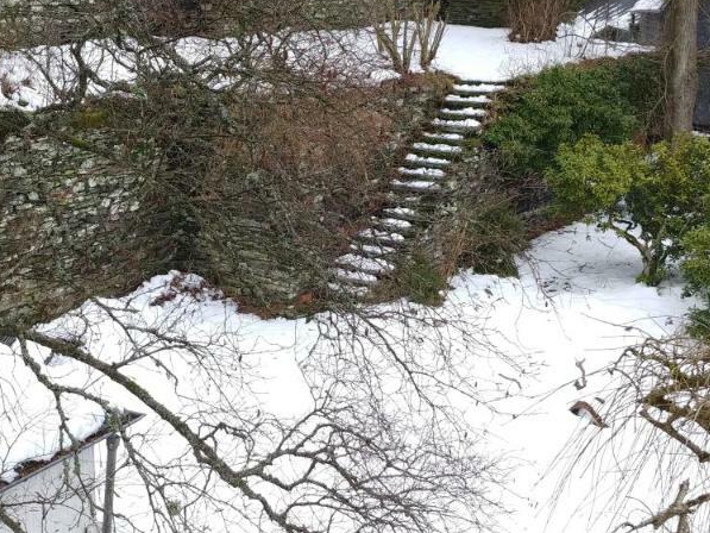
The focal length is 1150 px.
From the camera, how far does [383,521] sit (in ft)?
16.6

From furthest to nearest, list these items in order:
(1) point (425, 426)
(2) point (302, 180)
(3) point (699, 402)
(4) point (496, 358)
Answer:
(4) point (496, 358) → (1) point (425, 426) → (2) point (302, 180) → (3) point (699, 402)

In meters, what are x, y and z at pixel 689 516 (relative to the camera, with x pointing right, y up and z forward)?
(2.06, -1.55, 7.15)

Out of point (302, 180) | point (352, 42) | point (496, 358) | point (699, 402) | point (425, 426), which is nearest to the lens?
point (699, 402)

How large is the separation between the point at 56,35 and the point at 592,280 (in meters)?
7.74

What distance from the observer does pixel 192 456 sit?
10477 millimetres

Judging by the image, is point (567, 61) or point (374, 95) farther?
point (567, 61)

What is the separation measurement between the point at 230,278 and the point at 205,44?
8.92 feet

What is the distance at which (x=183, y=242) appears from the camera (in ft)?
46.0

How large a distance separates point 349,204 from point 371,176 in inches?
24.7

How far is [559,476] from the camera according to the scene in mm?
10107

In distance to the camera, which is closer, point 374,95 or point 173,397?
point 173,397

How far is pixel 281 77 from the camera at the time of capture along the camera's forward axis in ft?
20.6

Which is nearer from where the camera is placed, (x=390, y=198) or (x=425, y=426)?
(x=425, y=426)

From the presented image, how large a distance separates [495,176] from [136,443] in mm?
6076

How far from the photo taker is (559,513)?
9549 millimetres

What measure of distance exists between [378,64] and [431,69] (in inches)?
42.8

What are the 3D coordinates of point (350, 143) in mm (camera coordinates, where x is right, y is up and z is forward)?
(-57, 1437, 13430)

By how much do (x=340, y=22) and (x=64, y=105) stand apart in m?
9.07

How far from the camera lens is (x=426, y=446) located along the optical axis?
8.66 m

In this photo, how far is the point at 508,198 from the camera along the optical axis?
46.8 feet

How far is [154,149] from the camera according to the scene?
6.32 metres

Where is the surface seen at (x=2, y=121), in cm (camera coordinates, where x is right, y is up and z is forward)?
(-179, 73, 581)
